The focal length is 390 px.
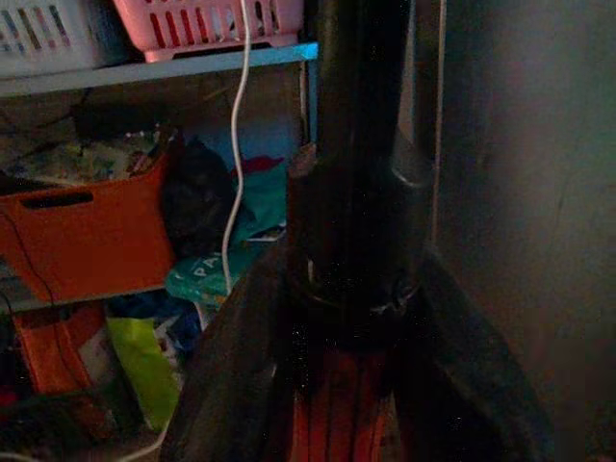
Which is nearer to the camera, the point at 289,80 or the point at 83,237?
the point at 83,237

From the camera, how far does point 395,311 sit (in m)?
0.06

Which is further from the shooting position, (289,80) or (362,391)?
(289,80)

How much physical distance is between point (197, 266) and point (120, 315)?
0.22 meters

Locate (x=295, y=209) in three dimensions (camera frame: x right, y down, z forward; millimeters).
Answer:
(-3, -3, 62)

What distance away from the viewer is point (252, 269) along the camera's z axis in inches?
2.83

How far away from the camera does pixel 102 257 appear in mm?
620

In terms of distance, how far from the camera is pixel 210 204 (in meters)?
0.64

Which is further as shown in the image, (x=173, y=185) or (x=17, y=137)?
(x=17, y=137)

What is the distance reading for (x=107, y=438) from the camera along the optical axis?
32.16 inches

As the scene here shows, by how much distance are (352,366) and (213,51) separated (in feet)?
1.85

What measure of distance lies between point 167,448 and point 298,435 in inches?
1.63

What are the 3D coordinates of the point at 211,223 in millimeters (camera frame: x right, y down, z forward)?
(-170, -9, 651)

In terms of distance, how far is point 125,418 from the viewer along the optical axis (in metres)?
0.81

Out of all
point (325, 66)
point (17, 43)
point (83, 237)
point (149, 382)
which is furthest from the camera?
point (149, 382)

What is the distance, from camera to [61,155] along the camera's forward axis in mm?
694

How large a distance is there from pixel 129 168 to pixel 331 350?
0.69 metres

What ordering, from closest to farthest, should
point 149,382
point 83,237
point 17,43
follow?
point 17,43, point 83,237, point 149,382

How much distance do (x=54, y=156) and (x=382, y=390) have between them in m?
0.80

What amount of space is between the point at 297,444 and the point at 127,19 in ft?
1.87

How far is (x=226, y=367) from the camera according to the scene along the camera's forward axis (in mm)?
57

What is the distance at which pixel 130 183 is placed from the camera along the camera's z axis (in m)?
0.56

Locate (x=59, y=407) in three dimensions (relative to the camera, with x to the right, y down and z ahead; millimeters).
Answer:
(-500, 354, 750)
